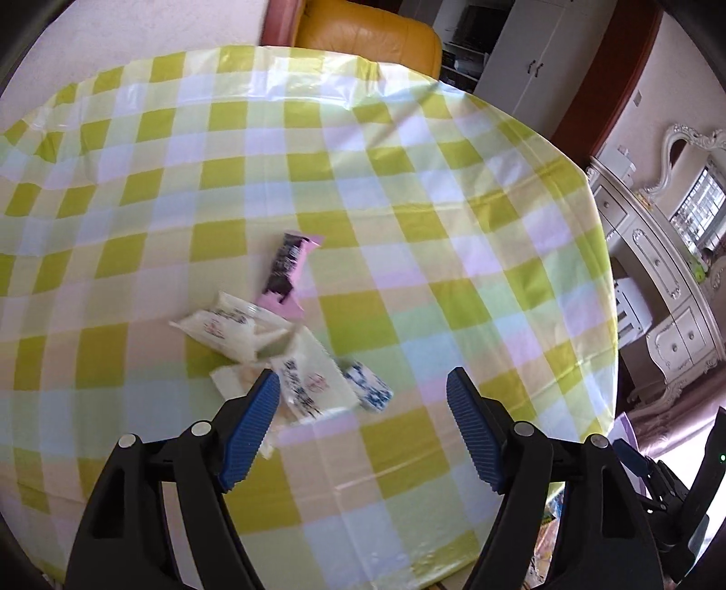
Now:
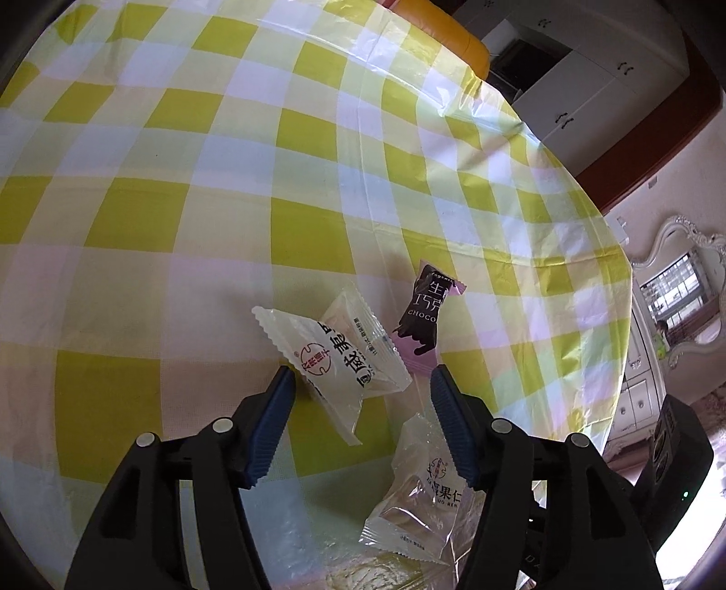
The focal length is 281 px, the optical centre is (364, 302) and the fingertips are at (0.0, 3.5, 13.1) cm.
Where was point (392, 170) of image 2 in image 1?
[295, 173]
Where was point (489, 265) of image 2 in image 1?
[401, 218]
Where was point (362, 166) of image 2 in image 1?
[265, 179]
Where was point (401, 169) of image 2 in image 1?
[304, 168]
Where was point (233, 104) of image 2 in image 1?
[170, 171]
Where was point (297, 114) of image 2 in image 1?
[214, 161]
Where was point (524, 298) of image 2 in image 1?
[455, 239]
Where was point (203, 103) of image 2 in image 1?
[152, 178]
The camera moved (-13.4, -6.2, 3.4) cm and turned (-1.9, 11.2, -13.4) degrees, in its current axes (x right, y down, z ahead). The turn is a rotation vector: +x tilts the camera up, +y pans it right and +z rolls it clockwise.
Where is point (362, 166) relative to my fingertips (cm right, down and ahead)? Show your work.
Same point in image 1: (265, 179)
Lens distortion: too large to triangulate
Estimated depth ≈ 23.6 cm
Right of the camera ≈ -0.2 cm
Down from the camera ≈ -12.4 cm
Offset = (right, down, depth) - fingertips = (-0.2, -12.4, 23.6) - (0.0, 3.5, 13.1) = (-0.2, -15.9, 10.5) cm
Between the fingers? no
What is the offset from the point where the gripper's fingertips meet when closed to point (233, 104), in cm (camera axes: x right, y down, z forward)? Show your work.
Same point in image 1: (170, 171)
Lens distortion: too large to triangulate
Estimated depth ≈ 17.5 cm
Right of the camera ≈ -11.2 cm
Down from the camera ≈ -16.9 cm
Offset = (right, down, depth) - fingertips = (-11.2, -16.9, 17.5) - (0.0, 3.5, 13.1) = (-11.2, -20.4, 4.4) cm
Between the fingers? no
